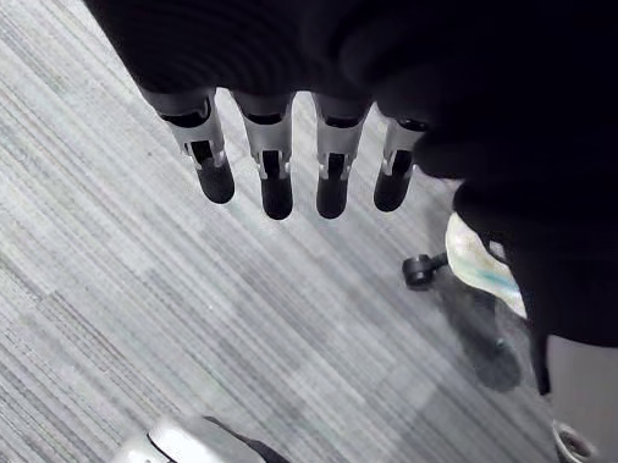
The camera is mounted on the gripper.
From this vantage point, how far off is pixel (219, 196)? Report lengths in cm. Looks like 17.9 cm.
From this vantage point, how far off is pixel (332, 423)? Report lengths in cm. Looks like 62.9 cm.
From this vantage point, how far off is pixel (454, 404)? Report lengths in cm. Looks like 68.2 cm.
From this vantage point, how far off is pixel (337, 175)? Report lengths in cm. Looks like 16.5 cm.
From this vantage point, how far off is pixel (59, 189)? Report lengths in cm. Looks like 67.6 cm.
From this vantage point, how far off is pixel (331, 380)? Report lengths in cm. Looks like 65.3 cm.
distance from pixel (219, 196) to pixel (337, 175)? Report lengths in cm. Somewhere around 5.6 cm.
